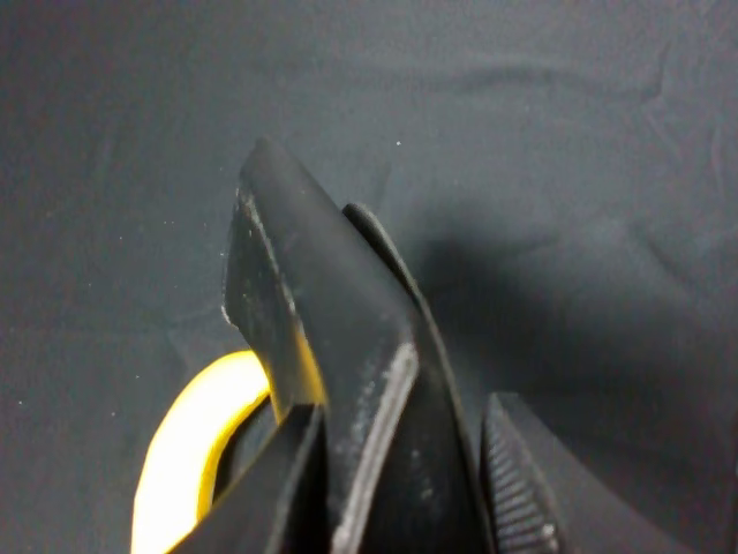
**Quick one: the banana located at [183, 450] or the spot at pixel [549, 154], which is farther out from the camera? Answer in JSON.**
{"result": "spot at pixel [549, 154]"}

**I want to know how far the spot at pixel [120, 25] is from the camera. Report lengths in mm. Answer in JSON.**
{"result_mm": 508}

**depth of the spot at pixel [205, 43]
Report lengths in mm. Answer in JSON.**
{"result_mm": 496}

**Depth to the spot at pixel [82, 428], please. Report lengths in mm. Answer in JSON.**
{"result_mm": 371}

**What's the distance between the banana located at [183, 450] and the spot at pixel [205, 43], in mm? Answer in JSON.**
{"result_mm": 298}

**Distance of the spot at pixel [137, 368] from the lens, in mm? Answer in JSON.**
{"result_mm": 385}

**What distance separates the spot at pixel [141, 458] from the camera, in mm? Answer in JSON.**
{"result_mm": 362}

